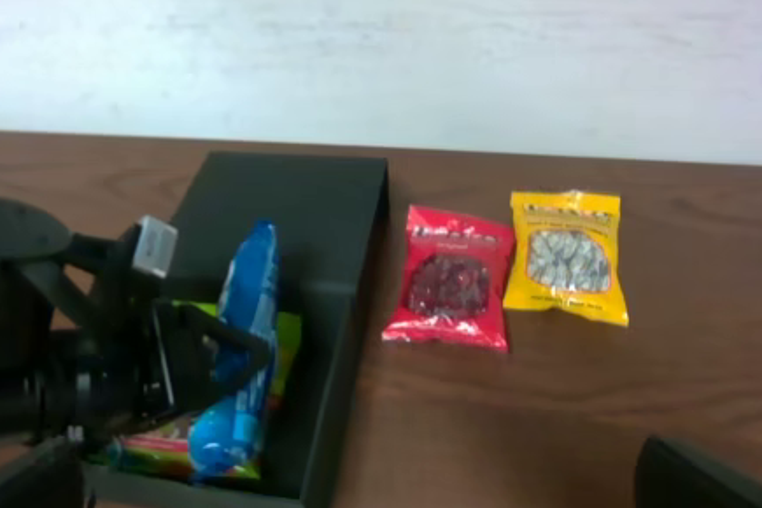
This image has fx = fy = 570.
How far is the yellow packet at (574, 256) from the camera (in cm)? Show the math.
Actual size: about 9.6 cm
Opposite edges: (515, 252), (616, 259)
Apparent size = sqrt((616 - 515)^2 + (259 - 252)^2) = 101 px
Distance = focal length * actual size / apparent size = 570 * 9.6 / 101 = 54.2 cm
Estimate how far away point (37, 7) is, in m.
0.735
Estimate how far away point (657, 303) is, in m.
0.539
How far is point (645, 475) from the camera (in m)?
0.091
